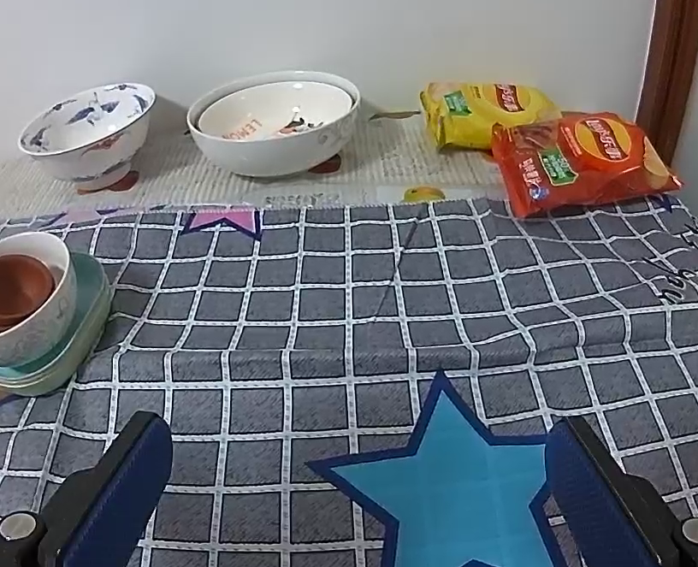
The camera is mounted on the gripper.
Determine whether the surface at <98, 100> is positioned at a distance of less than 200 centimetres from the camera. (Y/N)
Y
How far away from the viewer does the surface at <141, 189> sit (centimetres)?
56.6 centimetres
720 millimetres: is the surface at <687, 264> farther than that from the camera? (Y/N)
N
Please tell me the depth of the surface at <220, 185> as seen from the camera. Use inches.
22.1 inches
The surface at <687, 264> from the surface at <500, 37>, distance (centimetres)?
38.4 centimetres
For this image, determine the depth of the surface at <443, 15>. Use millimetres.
597 millimetres
